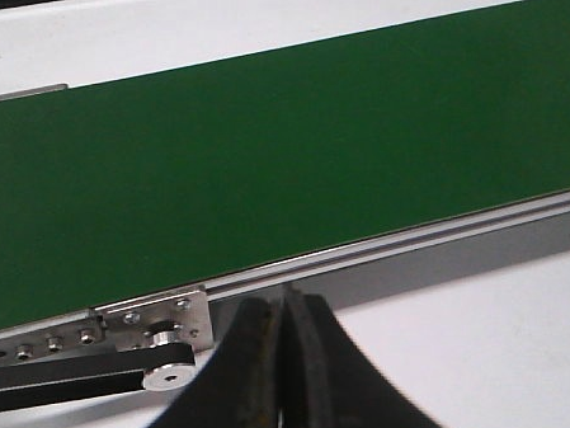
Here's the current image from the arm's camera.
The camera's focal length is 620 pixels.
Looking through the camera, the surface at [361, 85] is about thirty-eight centimetres away.
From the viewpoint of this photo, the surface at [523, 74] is thirty-eight centimetres away.
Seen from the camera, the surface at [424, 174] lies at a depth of thirty-four centimetres.
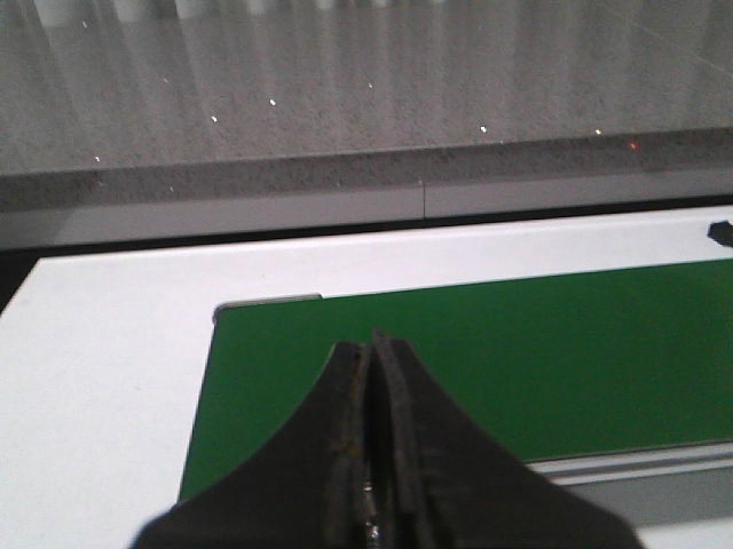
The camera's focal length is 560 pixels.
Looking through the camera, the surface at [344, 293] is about fifty-three centimetres away.
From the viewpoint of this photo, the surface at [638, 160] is fifty-eight centimetres away.
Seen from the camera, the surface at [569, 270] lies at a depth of fifty-four centimetres.
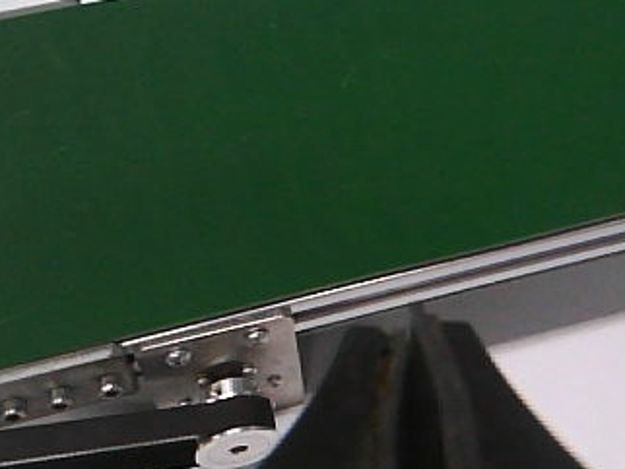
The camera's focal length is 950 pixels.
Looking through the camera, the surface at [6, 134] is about thirty-five centimetres away.
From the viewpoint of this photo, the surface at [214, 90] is thirty-five centimetres away.
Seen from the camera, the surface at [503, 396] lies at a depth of ten centimetres.
